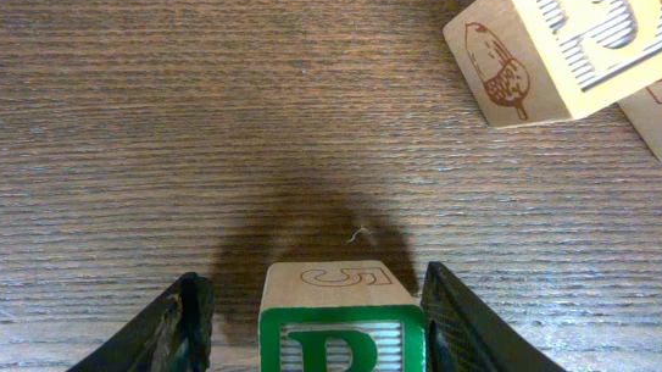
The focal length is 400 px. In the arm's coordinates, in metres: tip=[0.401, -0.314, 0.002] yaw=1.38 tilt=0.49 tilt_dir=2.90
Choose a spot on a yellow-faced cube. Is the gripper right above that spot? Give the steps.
Yellow-faced cube: pixel (572, 35)
Where the gripper would land: (298, 293)
Gap right in the picture ≈ 0.051 m
Gap up in the picture ≈ 0.055 m
Picture right, in the arm's axes = (cos(yaw), sin(yaw)) = (cos(1.38), sin(1.38)) = (0.190, 0.982)
Picture up, in the arm's axes = (-sin(yaw), cos(yaw)) = (-0.982, 0.190)
Move = gap right · picture right + gap up · picture up = 0.051 · (0.190, 0.982) + 0.055 · (-0.982, 0.190) = (-0.044, 0.061) m
Target = tip + move = (0.401, -0.314) + (-0.044, 0.061) = (0.357, -0.253) m
Distance to move = √((-0.044)² + 0.061²) = 0.075 m
Lined up (within 0.02 m)? 0.075 ≥ 0.02, so no
